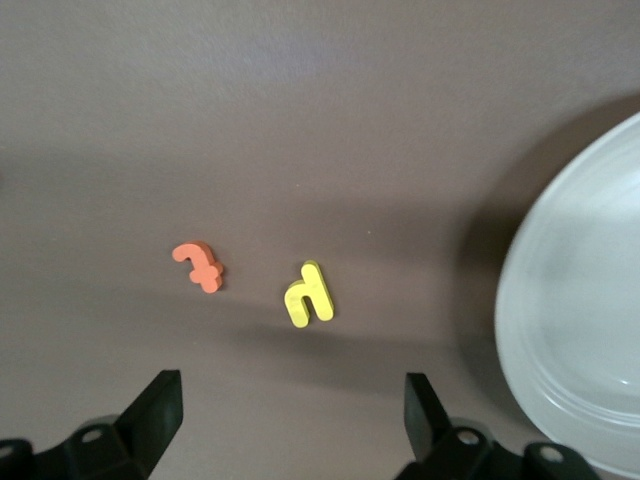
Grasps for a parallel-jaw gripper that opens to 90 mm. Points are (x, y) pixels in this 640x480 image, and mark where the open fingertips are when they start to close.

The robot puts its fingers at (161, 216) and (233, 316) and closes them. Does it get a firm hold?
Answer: Yes

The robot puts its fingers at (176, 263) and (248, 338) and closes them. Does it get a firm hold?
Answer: No

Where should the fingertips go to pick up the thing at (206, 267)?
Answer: [[147, 230], [256, 294]]

